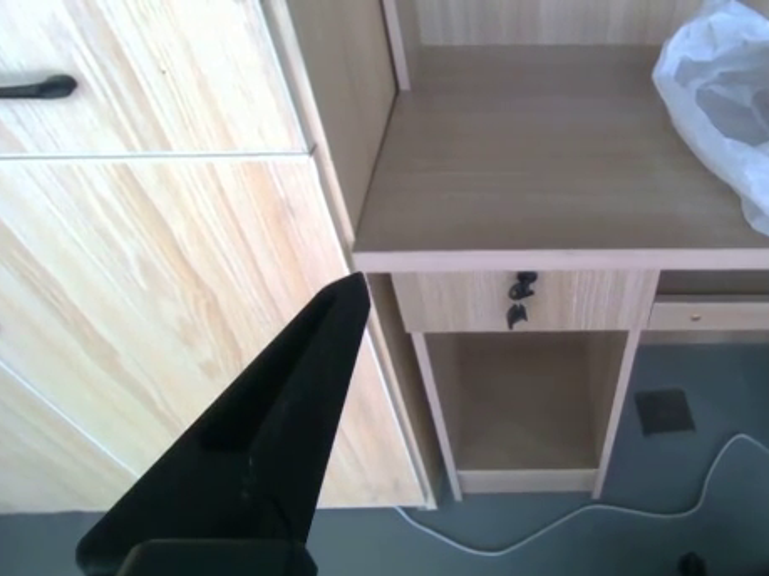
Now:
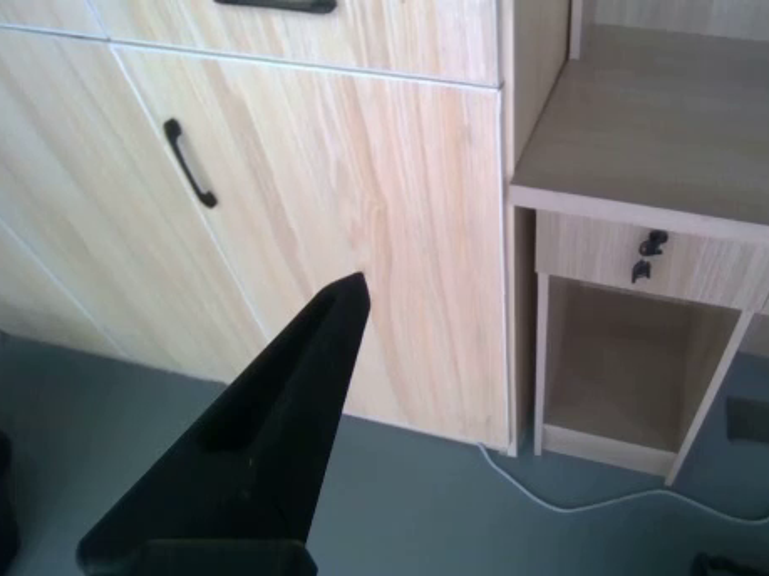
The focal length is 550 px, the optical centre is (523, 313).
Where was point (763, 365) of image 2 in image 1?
[659, 354]
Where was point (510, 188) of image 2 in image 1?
[353, 256]
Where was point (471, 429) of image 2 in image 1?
[381, 496]
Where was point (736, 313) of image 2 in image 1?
[624, 334]
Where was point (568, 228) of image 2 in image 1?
[429, 284]
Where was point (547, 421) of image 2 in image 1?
[459, 467]
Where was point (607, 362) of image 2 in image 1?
[511, 388]
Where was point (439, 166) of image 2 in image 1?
[265, 245]
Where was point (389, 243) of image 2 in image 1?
[230, 334]
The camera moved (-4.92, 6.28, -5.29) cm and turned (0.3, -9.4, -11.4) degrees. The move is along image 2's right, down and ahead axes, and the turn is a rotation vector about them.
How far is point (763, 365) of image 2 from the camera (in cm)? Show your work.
Match in image 1: (659, 354)
Lens distortion: small
With the camera's turn undone = (659, 354) rotated by (-0.3, 9.4, 11.4) degrees = (747, 396)
Parallax in y = 396 - 365 = 31 px
Pixels from centre = 396 - 313 = 83 px
Depth = (focal length * move down - pixels from centre * move ahead) / parallax = (550 * 6.28 - 83 * (-5.29)) / 31 = (3454 - (-439.07)) / 31 = 3893.07 / 31 = 125.6 cm
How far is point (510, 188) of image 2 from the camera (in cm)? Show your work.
Match in image 1: (353, 256)
Lens distortion: small
With the camera's turn undone = (353, 256) rotated by (-0.3, 9.4, 11.4) degrees = (461, 238)
Parallax in y = 238 - 188 = 50 px
Pixels from centre = 238 - 313 = -75 px
Depth = (focal length * move down - pixels from centre * move ahead) / parallax = (550 * 6.28 - (-75) * (-5.29)) / 50 = (3454 - 396.75) / 50 = 3057.25 / 50 = 61.1 cm
